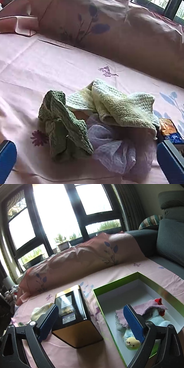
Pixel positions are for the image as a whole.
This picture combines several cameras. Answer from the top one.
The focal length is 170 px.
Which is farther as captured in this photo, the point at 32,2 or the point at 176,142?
the point at 32,2

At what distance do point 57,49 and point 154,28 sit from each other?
35.5 cm

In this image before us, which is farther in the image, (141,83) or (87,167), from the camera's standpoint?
(141,83)

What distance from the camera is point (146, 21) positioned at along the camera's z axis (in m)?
0.560

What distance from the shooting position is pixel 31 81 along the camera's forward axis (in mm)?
319

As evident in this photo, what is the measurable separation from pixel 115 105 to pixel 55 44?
317 mm

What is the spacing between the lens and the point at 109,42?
1.855 ft

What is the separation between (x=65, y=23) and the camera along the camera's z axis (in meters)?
0.556

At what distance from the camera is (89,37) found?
573 millimetres

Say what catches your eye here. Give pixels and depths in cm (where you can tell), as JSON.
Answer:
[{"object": "mesh puff", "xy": [120, 153]}, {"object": "green cloth", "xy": [63, 131], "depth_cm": 21.3}]

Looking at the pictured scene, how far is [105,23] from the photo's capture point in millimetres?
547

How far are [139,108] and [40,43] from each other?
1.078ft

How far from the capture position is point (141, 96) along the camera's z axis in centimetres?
30.3

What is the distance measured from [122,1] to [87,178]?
1.956 feet

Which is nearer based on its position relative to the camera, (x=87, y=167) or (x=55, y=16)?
(x=87, y=167)

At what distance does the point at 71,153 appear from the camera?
21.6 centimetres

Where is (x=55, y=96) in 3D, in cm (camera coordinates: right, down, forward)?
(-4.6, 0.5, 21.4)

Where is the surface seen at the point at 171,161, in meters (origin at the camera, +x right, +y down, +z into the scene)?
(0.047, 0.040, 0.087)
